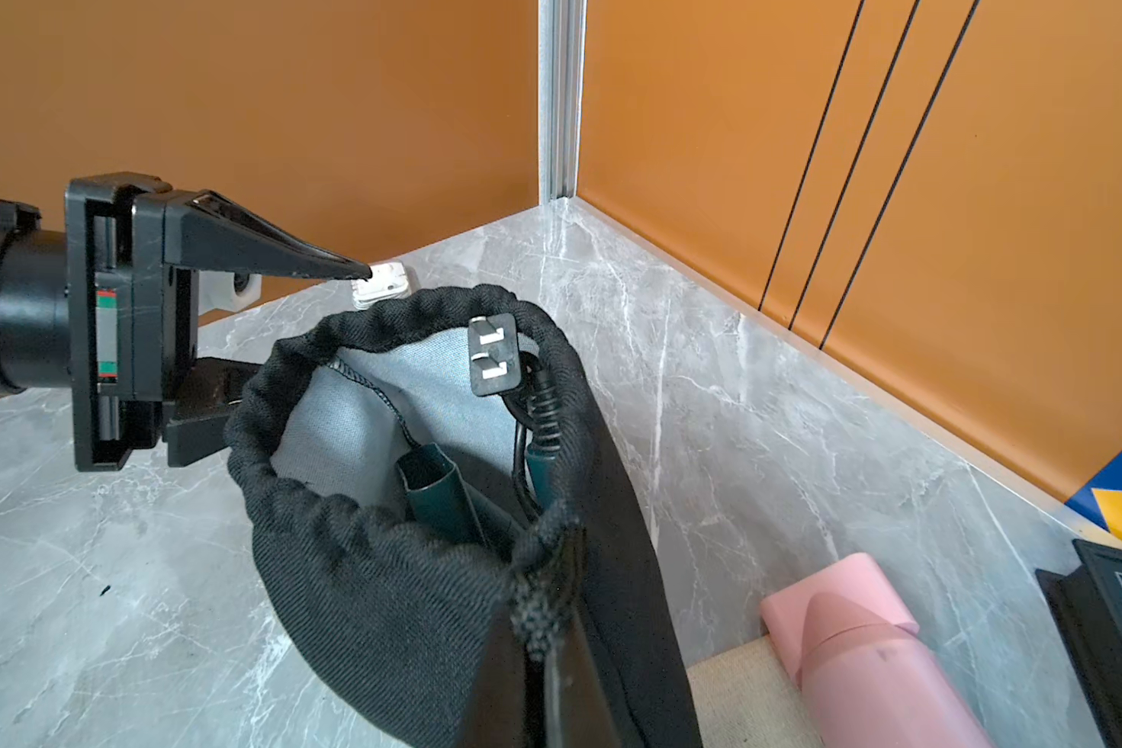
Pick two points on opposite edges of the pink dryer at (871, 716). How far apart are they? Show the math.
Physical size ~ 6.4 cm
Edge pixels: (824, 747), (942, 671)
Apparent size = sqrt((942 - 824)**2 + (747 - 671)**2) = 140 px
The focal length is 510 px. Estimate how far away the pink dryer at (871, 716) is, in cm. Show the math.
Distance = focal length * physical size / apparent size = 510 * 6.4 / 140 = 23.3 cm
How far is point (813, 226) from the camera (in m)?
0.481
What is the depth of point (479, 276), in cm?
57.6
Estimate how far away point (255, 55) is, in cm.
48.3
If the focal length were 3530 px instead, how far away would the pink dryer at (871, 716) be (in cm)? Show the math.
Distance = focal length * physical size / apparent size = 3530 * 6.4 / 140 = 161.4 cm
